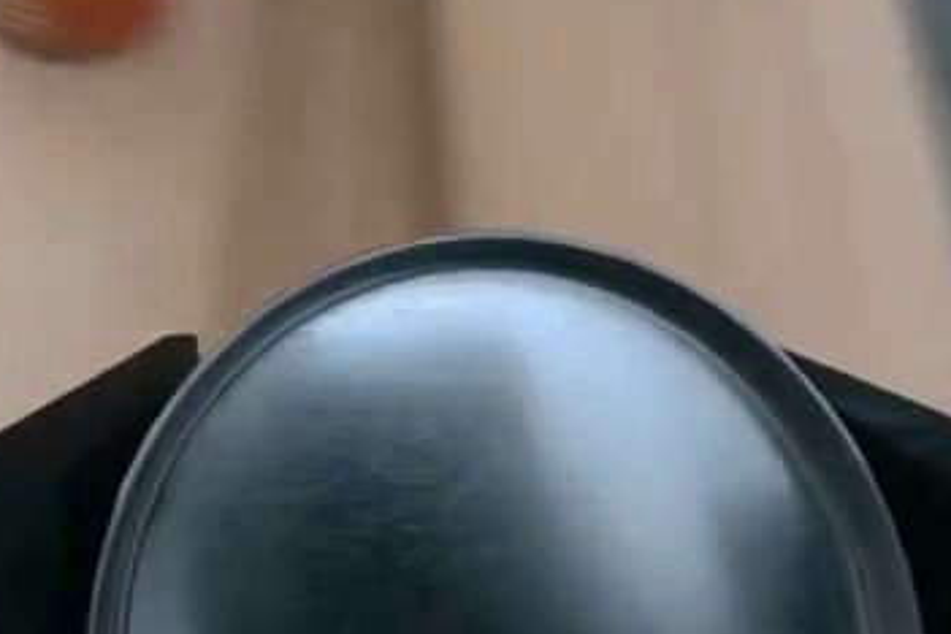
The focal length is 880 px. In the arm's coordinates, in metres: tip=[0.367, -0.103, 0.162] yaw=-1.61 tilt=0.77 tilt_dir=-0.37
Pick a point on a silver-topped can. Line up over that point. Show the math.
Silver-topped can: at (508, 483)
Where the gripper would land: (473, 364)
Gap right in the picture ≈ -0.007 m, ignoring height (the point only appears right of the landing spot because of the viewpoint)
Gap up in the picture ≈ -0.015 m
Picture right, in the arm's axes = (cos(yaw), sin(yaw)) = (cos(-1.61), sin(-1.61)) = (-0.039, -0.999)
Picture up, in the arm's axes = (-sin(yaw), cos(yaw)) = (0.999, -0.039)
Move = gap right * picture right + gap up * picture up = -0.007 * (-0.039, -0.999) + (-0.015) * (0.999, -0.039) = (-0.015, 0.008) m
Target = tip + move = (0.367, -0.103) + (-0.015, 0.008) = (0.352, -0.095) m
Distance to move = sqrt((-0.015)^2 + 0.008^2) = 0.017 m
Lined up already (within 0.02 m)? 0.017 < 0.02, so yes
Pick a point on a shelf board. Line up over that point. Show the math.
Shelf board: at (665, 79)
Where the gripper would land: (473, 364)
Gap right in the picture ≈ 0.120 m
Gap up in the picture ≈ 0.123 m
Picture right, in the arm's axes = (cos(yaw), sin(yaw)) = (cos(-1.61), sin(-1.61)) = (-0.039, -0.999)
Picture up, in the arm's axes = (-sin(yaw), cos(yaw)) = (0.999, -0.039)
Move = gap right * picture right + gap up * picture up = 0.120 * (-0.039, -0.999) + 0.123 * (0.999, -0.039) = (0.118, -0.125) m
Target = tip + move = (0.367, -0.103) + (0.118, -0.125) = (0.485, -0.228) m
Distance to move = sqrt(0.118^2 + (-0.125)^2) = 0.172 m
Lined up already (within 0.02 m)? 0.172 >= 0.02, so no
